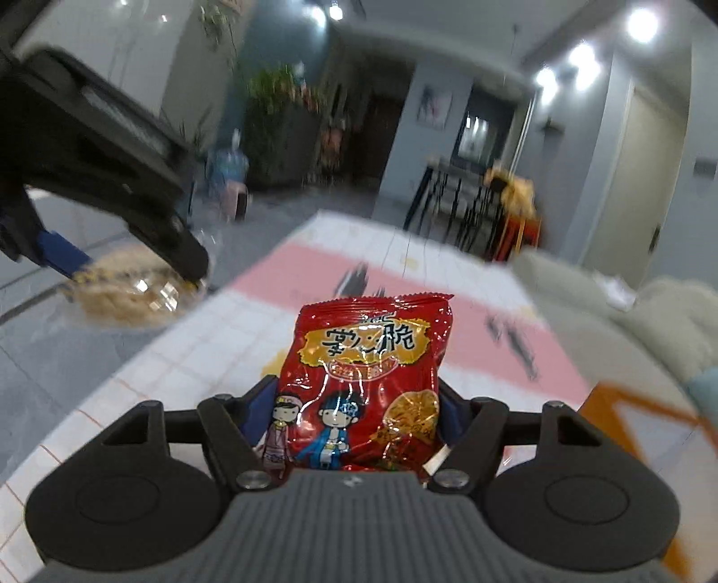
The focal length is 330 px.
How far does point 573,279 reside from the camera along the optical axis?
901 millimetres

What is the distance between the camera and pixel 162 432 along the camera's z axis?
0.218ft

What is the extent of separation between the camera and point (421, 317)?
12.4 cm

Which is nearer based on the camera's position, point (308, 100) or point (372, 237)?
point (372, 237)

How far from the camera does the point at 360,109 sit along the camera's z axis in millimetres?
4654

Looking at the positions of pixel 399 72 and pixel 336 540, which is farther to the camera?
pixel 399 72

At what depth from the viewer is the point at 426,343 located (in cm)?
11.7

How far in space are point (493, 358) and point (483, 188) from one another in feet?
10.110

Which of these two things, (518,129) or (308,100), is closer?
(308,100)

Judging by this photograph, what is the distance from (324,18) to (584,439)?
14.220ft

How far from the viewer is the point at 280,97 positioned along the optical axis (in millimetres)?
2480

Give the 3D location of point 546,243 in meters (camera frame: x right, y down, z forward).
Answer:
(1.591, -0.498, 2.419)

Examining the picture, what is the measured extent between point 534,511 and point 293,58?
3693mm

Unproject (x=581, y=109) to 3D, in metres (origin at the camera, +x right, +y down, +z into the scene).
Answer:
(2.007, -1.720, 2.084)

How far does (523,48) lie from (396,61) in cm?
204.3

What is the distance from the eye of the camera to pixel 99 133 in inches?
2.65

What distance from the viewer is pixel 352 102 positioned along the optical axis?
4.618 m

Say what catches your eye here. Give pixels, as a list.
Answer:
- orange-edged container [637, 404]
